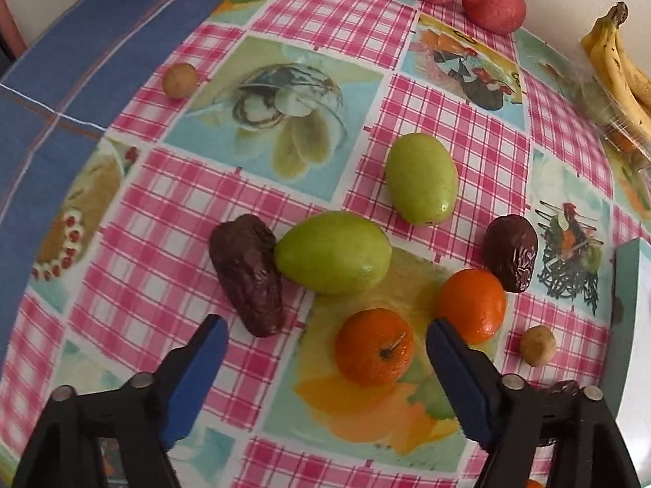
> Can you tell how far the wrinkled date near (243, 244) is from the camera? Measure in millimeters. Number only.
122
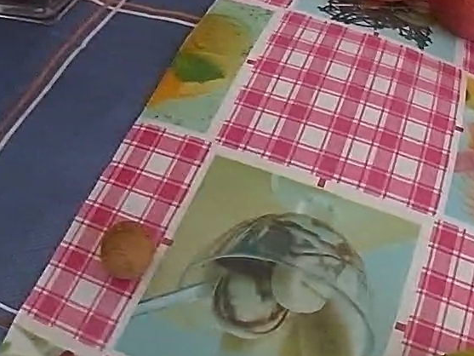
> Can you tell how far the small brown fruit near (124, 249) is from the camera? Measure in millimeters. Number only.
226
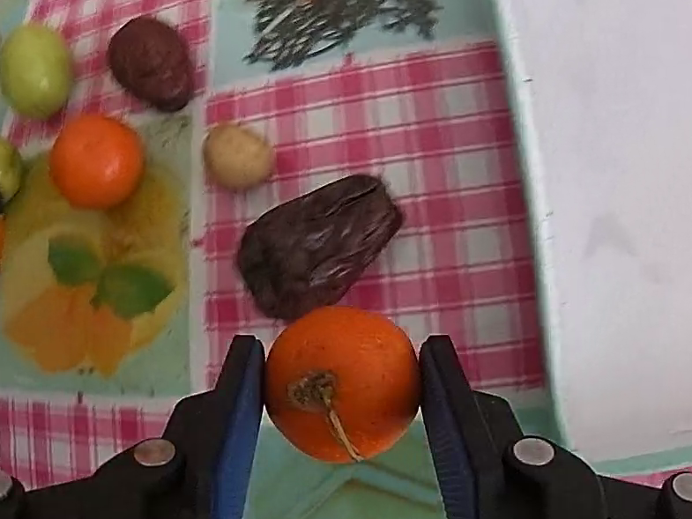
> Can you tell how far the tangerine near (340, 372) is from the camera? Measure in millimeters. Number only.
104
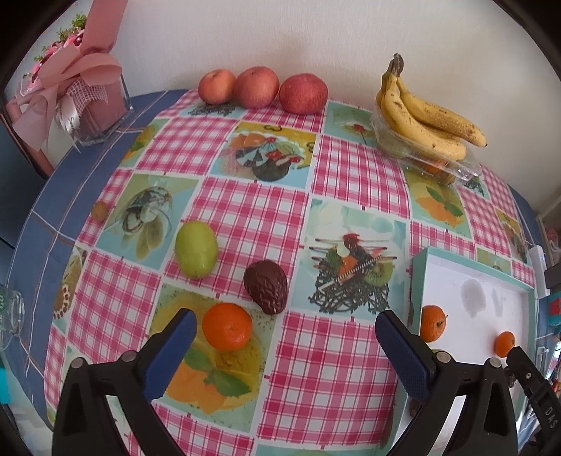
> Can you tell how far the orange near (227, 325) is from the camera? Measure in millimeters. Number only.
144
